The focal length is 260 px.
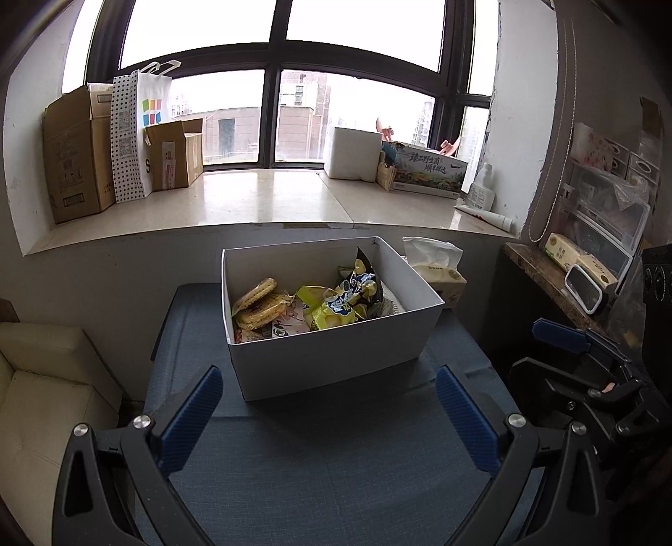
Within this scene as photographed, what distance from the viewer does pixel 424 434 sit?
300 millimetres

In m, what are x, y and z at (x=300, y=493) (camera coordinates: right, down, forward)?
(-0.035, 0.230, 0.228)

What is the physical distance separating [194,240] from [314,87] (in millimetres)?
767

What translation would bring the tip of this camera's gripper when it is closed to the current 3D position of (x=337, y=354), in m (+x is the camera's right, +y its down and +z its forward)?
(0.008, 0.043, 0.185)

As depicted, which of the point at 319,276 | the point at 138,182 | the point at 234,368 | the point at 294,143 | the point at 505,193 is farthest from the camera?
the point at 294,143

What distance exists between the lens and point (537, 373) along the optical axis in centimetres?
9.2

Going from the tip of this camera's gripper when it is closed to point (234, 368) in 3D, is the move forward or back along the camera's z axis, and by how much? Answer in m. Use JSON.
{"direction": "forward", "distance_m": 0.137}

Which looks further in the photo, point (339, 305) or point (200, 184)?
point (200, 184)

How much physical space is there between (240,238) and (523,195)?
0.799 meters

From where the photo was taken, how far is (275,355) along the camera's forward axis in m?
0.276

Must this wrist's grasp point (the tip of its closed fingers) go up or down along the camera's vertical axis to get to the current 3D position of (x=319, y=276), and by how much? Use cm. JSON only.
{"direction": "up", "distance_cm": 6.4}

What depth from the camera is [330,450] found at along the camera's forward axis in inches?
10.93

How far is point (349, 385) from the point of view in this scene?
36.0 cm

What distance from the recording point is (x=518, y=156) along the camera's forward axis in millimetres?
572

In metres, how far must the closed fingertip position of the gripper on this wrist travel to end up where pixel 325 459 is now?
0.217

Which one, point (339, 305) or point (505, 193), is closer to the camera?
point (339, 305)

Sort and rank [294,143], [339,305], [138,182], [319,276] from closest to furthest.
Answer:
[339,305], [319,276], [138,182], [294,143]

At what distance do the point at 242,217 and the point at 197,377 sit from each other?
1.458ft

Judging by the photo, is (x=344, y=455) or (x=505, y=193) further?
(x=505, y=193)

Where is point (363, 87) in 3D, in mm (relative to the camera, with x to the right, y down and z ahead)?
(124, -806, 784)

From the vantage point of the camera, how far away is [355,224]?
1.679 ft

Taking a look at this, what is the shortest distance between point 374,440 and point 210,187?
2.371 feet

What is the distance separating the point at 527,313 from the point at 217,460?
1.226 meters

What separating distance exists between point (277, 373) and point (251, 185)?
0.577 m

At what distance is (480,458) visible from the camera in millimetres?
65

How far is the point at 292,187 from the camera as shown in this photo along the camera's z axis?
683mm

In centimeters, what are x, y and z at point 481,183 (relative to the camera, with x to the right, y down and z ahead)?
(50.5, -36.4, 71.3)
